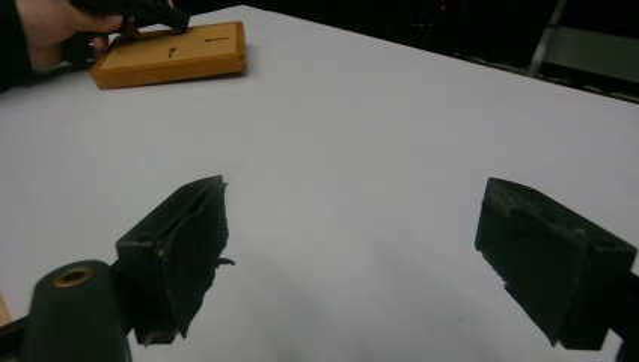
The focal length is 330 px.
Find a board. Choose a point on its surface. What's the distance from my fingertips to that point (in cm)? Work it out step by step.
Where the fingertips would meet: at (344, 199), depth ≈ 11.2 cm
Board: at (172, 58), depth ≈ 38.6 cm
Forward = object depth − fingertip depth = 38.6 − 11.2 = 27.4 cm
Right of the fingertips ≈ -18.2 cm
Down from the fingertips ≈ -15.1 cm
Total distance = √(forward² + right² + down²) = √(27.4² + (-18.2)² + (-15.1)²) = 36.2 cm
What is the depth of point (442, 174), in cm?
25.6
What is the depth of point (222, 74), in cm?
40.4
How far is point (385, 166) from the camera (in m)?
0.264
